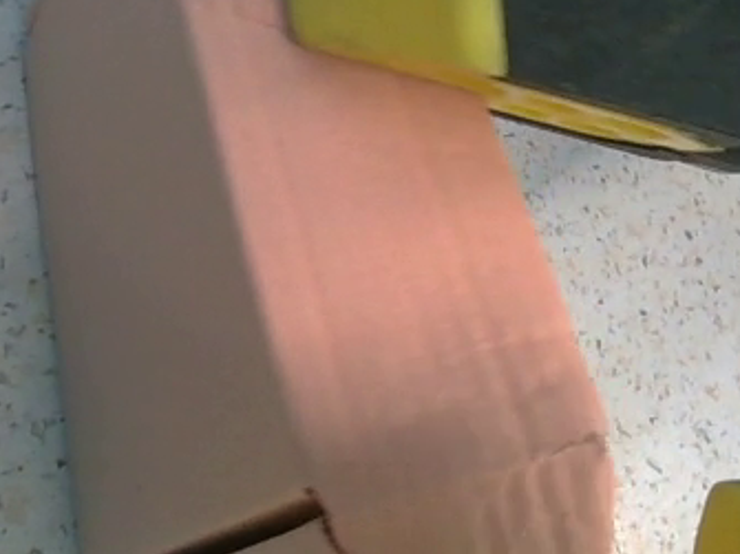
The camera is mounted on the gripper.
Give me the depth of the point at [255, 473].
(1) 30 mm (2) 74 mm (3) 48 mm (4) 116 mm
(4) 116 mm

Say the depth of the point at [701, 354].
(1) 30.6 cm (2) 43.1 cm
(1) 30.6 cm

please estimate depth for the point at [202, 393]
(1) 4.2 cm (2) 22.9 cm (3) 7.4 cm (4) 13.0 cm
(4) 13.0 cm

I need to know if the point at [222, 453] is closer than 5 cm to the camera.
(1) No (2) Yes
(1) No

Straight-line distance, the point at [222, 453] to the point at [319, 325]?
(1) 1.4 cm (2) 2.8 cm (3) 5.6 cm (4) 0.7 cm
(2) 2.8 cm

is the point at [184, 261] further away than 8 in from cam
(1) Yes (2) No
(2) No

